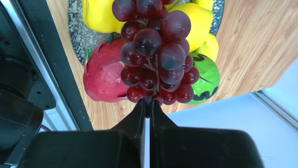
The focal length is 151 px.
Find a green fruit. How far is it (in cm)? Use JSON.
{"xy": [208, 78], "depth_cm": 19.8}
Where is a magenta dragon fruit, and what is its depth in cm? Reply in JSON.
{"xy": [103, 77], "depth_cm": 20.2}
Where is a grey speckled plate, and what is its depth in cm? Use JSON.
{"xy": [78, 35], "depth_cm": 22.7}
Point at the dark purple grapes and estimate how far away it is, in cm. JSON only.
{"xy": [156, 53], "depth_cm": 10.8}
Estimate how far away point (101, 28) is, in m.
0.171
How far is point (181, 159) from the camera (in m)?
0.030
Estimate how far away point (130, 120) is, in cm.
8.8
